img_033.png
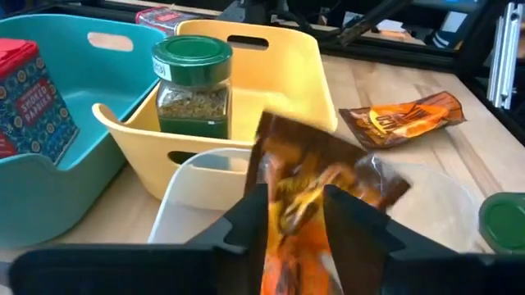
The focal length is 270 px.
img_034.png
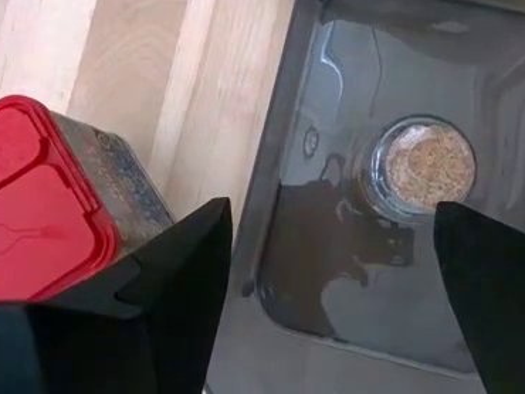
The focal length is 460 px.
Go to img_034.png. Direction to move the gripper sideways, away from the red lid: right.
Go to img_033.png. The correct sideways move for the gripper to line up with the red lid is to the left.
